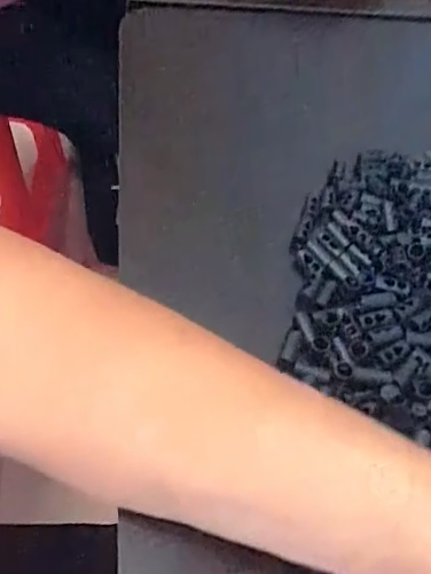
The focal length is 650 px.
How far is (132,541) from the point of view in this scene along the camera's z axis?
0.881 feet

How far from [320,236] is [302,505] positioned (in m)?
0.192

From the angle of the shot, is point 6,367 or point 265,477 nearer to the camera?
point 265,477

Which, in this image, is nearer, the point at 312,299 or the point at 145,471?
the point at 145,471

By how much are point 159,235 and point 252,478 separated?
53.7 centimetres

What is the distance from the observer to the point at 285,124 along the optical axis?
0.647m

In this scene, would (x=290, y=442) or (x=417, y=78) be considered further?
(x=417, y=78)

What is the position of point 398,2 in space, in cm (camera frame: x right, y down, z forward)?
(15.9, -24.7, 56.7)

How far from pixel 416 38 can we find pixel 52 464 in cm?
49.6

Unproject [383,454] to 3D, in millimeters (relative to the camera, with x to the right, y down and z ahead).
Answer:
(55, 55, 216)

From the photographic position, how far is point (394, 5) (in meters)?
0.566

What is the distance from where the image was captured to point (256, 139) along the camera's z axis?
65.8 centimetres

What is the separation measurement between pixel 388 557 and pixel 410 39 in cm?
49.8

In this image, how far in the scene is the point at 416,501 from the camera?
0.203 metres

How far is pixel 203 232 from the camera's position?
72.9cm

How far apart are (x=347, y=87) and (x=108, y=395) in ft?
1.525

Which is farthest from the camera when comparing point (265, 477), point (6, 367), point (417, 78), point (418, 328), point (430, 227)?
point (417, 78)

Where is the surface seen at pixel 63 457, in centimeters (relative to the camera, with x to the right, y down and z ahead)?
(-6.0, 6.8, 25.8)

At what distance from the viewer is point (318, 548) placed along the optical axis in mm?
220

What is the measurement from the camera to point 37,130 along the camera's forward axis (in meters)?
1.323

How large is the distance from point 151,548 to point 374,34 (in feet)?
1.567

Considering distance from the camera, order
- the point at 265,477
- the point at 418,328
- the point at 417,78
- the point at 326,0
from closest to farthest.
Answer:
the point at 265,477 → the point at 418,328 → the point at 326,0 → the point at 417,78

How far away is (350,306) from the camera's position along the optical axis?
33.9 centimetres
